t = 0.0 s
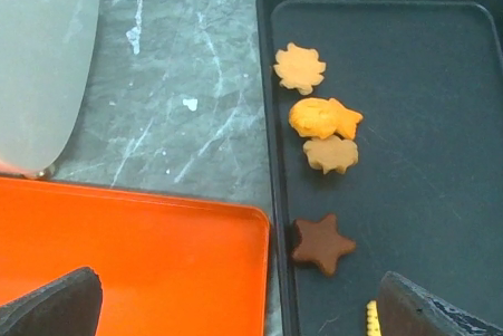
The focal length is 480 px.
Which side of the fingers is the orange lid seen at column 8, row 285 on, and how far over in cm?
Something like 17 cm left.
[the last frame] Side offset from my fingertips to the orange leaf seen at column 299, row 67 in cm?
Estimate: 4 cm right.
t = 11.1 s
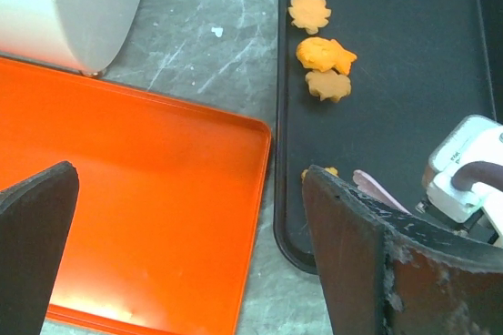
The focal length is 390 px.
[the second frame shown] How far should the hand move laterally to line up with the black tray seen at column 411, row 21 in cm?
Probably 22 cm right.
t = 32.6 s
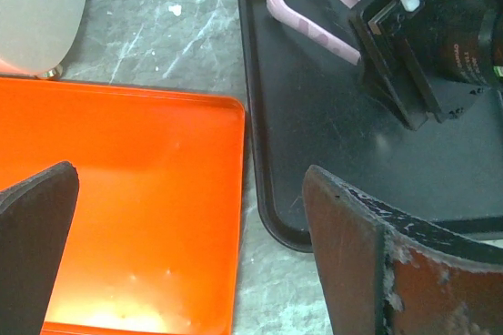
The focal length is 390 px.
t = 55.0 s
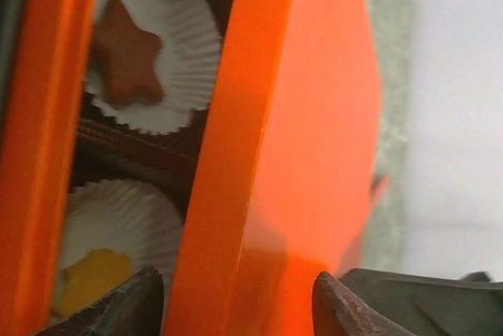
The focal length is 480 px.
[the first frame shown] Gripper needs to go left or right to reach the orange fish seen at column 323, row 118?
That's right.
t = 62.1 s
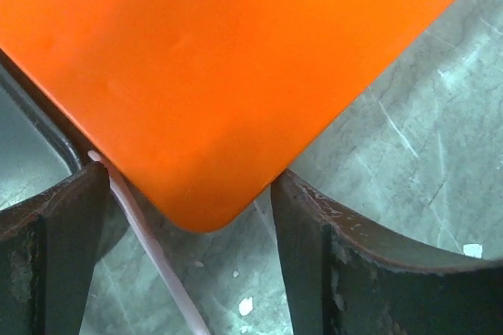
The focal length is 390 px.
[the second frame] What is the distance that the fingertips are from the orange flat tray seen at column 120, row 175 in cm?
The fingertips are 22 cm from the orange flat tray seen at column 120, row 175.
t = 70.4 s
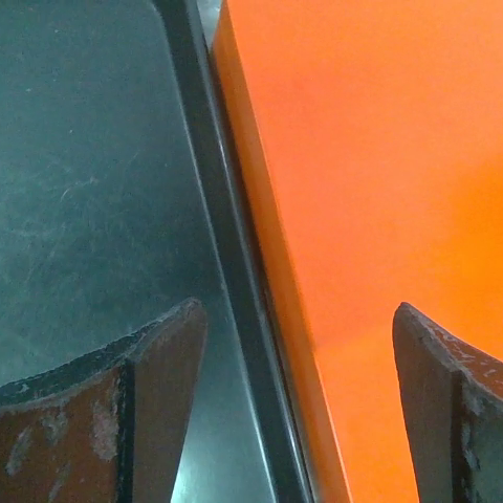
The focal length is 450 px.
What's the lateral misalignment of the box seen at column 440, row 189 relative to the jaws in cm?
Should be 6 cm right.
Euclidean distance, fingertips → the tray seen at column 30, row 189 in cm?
My estimate: 15 cm.
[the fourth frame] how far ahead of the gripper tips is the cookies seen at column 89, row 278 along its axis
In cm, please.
3 cm or so.
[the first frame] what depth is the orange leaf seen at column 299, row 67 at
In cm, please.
40 cm from the camera.
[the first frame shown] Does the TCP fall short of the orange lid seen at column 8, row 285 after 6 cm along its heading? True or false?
True.
